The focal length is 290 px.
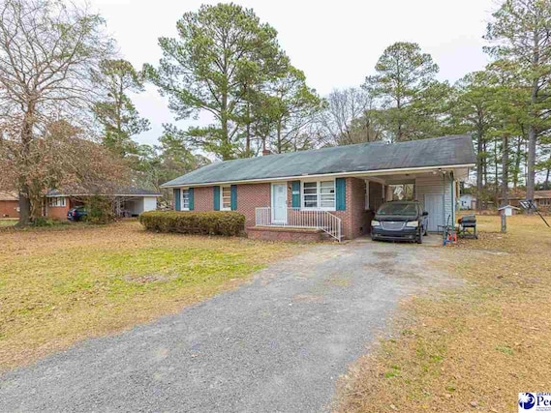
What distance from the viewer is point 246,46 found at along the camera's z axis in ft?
68.5

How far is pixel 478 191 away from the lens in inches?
1380

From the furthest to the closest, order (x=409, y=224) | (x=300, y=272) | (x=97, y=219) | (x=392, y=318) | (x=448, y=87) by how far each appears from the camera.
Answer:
(x=448, y=87), (x=97, y=219), (x=409, y=224), (x=300, y=272), (x=392, y=318)

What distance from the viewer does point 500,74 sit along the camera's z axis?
19.6 meters

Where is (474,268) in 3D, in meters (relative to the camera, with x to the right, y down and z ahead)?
(4.46, 1.39, 6.57)

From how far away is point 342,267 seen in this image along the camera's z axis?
6670mm

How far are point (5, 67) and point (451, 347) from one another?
68.7 ft

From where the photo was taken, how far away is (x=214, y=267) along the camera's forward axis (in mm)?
6913

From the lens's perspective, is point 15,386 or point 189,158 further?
point 189,158

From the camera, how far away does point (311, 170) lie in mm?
12194

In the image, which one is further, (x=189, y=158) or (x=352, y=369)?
(x=189, y=158)

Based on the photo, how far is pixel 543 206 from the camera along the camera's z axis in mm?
30576

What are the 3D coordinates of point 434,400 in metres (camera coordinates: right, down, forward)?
(1.20, 1.48, 2.21)

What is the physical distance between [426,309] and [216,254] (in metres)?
5.92

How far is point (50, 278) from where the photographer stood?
239 inches

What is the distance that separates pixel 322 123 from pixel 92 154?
20.7m

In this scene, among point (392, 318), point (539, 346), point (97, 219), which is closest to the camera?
point (539, 346)

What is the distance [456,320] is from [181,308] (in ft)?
12.3

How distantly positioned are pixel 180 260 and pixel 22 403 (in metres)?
5.61

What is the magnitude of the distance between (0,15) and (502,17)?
81.2 feet

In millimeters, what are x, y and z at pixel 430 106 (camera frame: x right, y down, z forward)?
(13482, -8702, 25381)

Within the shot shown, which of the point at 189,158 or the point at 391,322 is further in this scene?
the point at 189,158

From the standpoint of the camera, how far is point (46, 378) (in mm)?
2531
